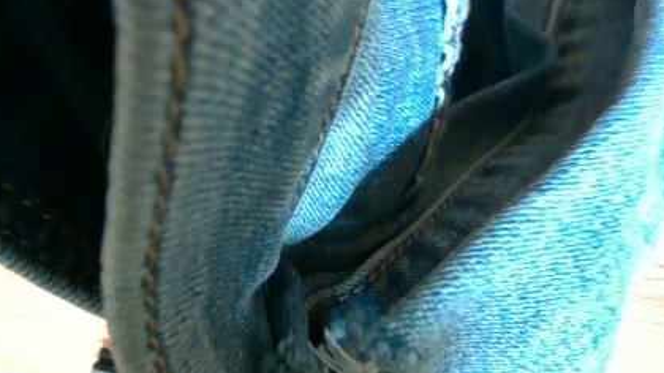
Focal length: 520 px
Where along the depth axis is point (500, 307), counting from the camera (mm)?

127mm.

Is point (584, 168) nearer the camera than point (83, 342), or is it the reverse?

Point (584, 168).

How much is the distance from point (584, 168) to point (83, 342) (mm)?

338mm.

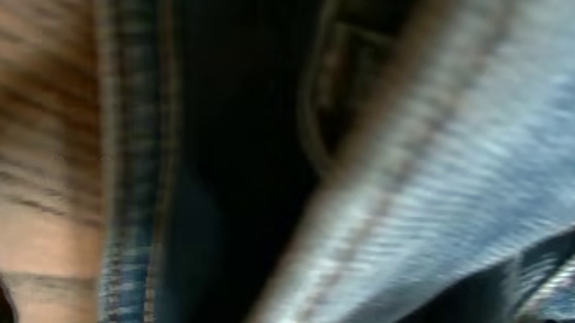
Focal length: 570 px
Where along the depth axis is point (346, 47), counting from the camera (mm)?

87mm.

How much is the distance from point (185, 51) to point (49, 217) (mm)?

35mm.

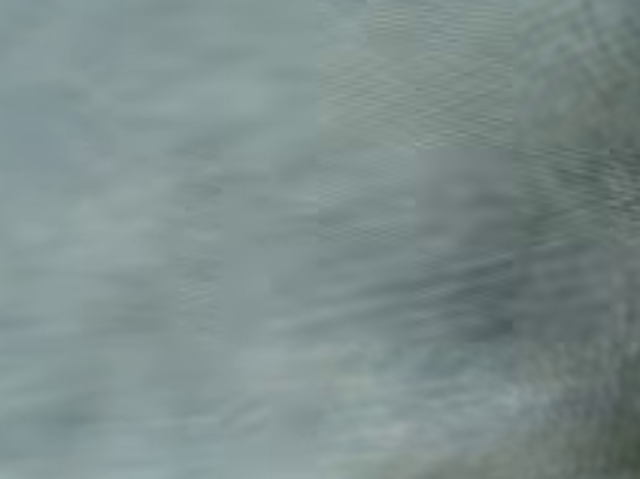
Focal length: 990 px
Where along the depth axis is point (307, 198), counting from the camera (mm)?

181mm.

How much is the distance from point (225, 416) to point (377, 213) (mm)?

59mm.

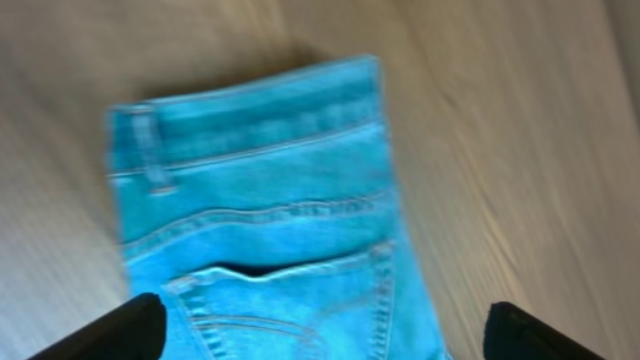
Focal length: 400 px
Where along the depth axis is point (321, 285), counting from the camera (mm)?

308mm.

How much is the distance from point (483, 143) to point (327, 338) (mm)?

228mm.

